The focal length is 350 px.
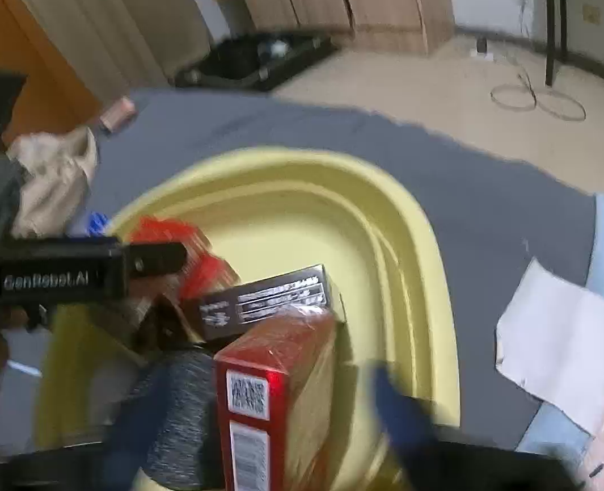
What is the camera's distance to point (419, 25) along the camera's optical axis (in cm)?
125.6

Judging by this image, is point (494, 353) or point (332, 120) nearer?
point (494, 353)

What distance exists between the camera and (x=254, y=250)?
242 mm

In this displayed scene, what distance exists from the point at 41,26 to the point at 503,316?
1.93 meters

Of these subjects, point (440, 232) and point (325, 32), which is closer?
point (440, 232)

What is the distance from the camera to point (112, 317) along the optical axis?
170mm

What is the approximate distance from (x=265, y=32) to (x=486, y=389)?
2009 millimetres

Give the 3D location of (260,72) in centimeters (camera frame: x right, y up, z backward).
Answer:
(-16.3, 74.4, -136.5)

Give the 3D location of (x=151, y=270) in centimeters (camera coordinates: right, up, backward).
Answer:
(-7.6, -1.2, -16.6)

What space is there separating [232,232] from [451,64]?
4.778 feet

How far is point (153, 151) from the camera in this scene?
41.8 centimetres

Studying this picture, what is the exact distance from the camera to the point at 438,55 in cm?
134.4

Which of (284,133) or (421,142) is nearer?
(421,142)

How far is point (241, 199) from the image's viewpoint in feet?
0.81

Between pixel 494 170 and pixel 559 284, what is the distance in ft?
0.36

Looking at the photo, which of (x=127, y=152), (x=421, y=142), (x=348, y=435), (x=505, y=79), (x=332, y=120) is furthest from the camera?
(x=505, y=79)

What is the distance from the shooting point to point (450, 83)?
3.856ft

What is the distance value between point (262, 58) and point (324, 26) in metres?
0.40

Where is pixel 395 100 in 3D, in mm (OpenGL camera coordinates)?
(348, 530, -1177)

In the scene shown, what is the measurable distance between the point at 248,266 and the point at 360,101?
1.17m

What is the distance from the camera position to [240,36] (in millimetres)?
1766

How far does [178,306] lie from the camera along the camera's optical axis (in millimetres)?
190

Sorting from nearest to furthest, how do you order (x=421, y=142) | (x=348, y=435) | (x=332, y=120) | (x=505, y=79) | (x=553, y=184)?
(x=348, y=435), (x=553, y=184), (x=421, y=142), (x=332, y=120), (x=505, y=79)
